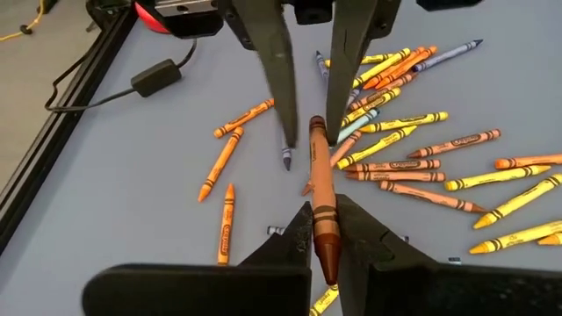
In this photo, of the spot at pixel (x=380, y=211) and the orange crayon near (x=320, y=197), the one closer to the camera is the orange crayon near (x=320, y=197).
Relative to the camera, the spot at pixel (x=290, y=189) sits at a depth of 28.4 cm.
The spot at pixel (x=416, y=96) sits 31.4 cm from the camera.
Seen from the camera, the spot at pixel (x=425, y=150) lies at a depth of 27.6 cm.
From the lens, the spot at pixel (x=216, y=227) is about 27.7 cm away.
The distance from the camera to the spot at pixel (x=472, y=113) is 29.3 cm.
Judging by eye, the spot at pixel (x=5, y=81) is 180.5 cm from the camera.
